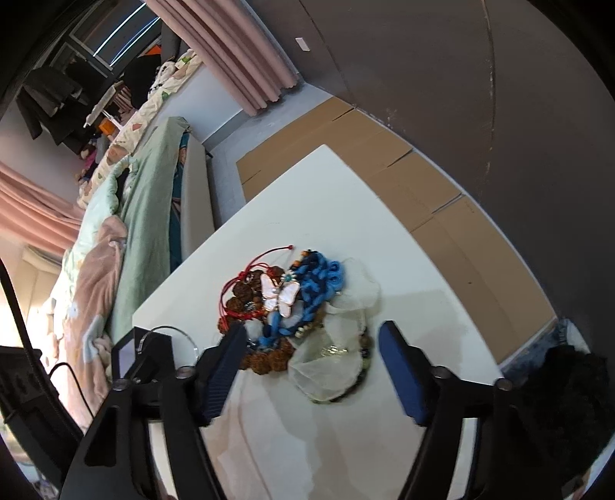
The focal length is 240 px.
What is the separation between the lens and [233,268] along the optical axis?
259mm

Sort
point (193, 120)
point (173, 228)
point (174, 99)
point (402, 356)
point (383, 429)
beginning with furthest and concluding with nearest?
point (193, 120) → point (174, 99) → point (173, 228) → point (383, 429) → point (402, 356)

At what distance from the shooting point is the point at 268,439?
168 millimetres

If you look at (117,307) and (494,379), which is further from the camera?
(117,307)

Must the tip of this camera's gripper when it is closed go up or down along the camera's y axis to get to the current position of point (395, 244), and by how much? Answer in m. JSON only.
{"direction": "up", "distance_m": 0.053}

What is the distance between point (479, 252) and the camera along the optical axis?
0.520m

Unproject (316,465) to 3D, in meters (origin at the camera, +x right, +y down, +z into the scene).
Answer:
(0.004, 0.163, 0.141)

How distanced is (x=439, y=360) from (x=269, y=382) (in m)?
0.141

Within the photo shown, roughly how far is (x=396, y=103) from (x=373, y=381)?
2.652 ft

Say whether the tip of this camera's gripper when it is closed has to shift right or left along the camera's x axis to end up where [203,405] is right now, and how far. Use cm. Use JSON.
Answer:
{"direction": "left", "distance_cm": 3.5}

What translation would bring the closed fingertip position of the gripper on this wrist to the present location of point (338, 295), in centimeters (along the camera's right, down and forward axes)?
(2.0, -1.3, 5.3)

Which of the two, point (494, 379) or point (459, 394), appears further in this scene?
point (494, 379)

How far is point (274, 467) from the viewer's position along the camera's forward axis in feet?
0.502

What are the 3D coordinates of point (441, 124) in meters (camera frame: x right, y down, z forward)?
(0.354, -0.381, 0.489)

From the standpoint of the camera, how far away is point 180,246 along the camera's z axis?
654 millimetres

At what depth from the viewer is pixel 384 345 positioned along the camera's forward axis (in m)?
0.106

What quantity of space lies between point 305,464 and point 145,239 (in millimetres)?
607

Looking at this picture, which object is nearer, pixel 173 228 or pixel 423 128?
pixel 423 128

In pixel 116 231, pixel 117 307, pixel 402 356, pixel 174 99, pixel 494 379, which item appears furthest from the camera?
pixel 174 99

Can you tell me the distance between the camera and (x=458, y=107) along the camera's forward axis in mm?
374

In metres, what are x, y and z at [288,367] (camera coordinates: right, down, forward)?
(-0.017, 0.078, 0.168)

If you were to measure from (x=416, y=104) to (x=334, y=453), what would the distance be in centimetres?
77.5

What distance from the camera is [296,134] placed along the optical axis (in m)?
1.078

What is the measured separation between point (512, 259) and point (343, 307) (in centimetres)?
59.4

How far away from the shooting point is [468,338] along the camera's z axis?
0.420ft

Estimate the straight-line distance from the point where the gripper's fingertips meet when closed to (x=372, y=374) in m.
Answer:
0.065

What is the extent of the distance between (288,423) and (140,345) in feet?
0.652
